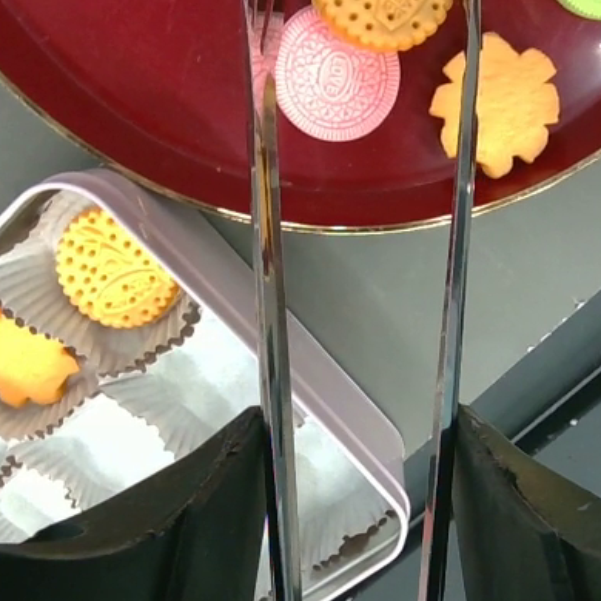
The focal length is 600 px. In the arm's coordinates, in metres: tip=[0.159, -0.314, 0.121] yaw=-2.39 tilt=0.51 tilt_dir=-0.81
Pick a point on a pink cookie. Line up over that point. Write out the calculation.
Pink cookie: at (335, 87)
Where the gripper would land: (362, 296)
Gap right in the picture ≈ -0.008 m
Gap up in the picture ≈ 0.080 m
Picture right, in the arm's axes = (cos(yaw), sin(yaw)) = (cos(-2.39), sin(-2.39)) = (-0.731, -0.683)
Picture up, in the arm's axes = (-sin(yaw), cos(yaw)) = (0.683, -0.731)
Move = gap right × picture right + gap up × picture up = -0.008 × (-0.731, -0.683) + 0.080 × (0.683, -0.731) = (0.060, -0.053) m
Target = tip + move = (0.159, -0.314) + (0.060, -0.053) = (0.219, -0.367) m
Length of the move = √(0.060² + (-0.053)²) = 0.080 m
Lined up before moving (within 0.02 m)? 0.080 ≥ 0.02, so no
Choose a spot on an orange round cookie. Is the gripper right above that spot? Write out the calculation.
Orange round cookie: at (119, 287)
Where the gripper would land: (362, 296)
Gap right in the picture ≈ -0.093 m
Gap up in the picture ≈ 0.010 m
Picture right, in the arm's axes = (cos(yaw), sin(yaw)) = (cos(-2.39), sin(-2.39)) = (-0.731, -0.683)
Picture up, in the arm's axes = (-sin(yaw), cos(yaw)) = (0.683, -0.731)
Move = gap right × picture right + gap up × picture up = -0.093 × (-0.731, -0.683) + 0.010 × (0.683, -0.731) = (0.075, 0.056) m
Target = tip + move = (0.159, -0.314) + (0.075, 0.056) = (0.234, -0.258) m
Length of the move = √(0.075² + 0.056²) = 0.094 m
Lined up (within 0.02 m)? 0.094 ≥ 0.02, so no
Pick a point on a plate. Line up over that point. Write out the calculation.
Plate: at (125, 57)
Where the gripper would land: (362, 296)
Gap right in the picture ≈ -0.083 m
Gap up in the picture ≈ 0.091 m
Picture right, in the arm's axes = (cos(yaw), sin(yaw)) = (cos(-2.39), sin(-2.39)) = (-0.731, -0.683)
Picture up, in the arm's axes = (-sin(yaw), cos(yaw)) = (0.683, -0.731)
Move = gap right × picture right + gap up × picture up = -0.083 × (-0.731, -0.683) + 0.091 × (0.683, -0.731) = (0.123, -0.010) m
Target = tip + move = (0.159, -0.314) + (0.123, -0.010) = (0.282, -0.324) m
Length of the move = √(0.123² + (-0.010)²) = 0.123 m
Lined up before moving (within 0.02 m)? 0.123 ≥ 0.02, so no
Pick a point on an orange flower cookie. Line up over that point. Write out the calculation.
Orange flower cookie: at (19, 364)
Where the gripper would land: (362, 296)
Gap right in the picture ≈ -0.139 m
Gap up in the picture ≈ -0.021 m
Picture right, in the arm's axes = (cos(yaw), sin(yaw)) = (cos(-2.39), sin(-2.39)) = (-0.731, -0.683)
Picture up, in the arm's axes = (-sin(yaw), cos(yaw)) = (0.683, -0.731)
Move = gap right × picture right + gap up × picture up = -0.139 × (-0.731, -0.683) + (-0.021) × (0.683, -0.731) = (0.087, 0.110) m
Target = tip + move = (0.159, -0.314) + (0.087, 0.110) = (0.246, -0.204) m
Length of the move = √(0.087² + 0.110²) = 0.140 m
Lined up before moving (within 0.02 m)? 0.140 ≥ 0.02, so no
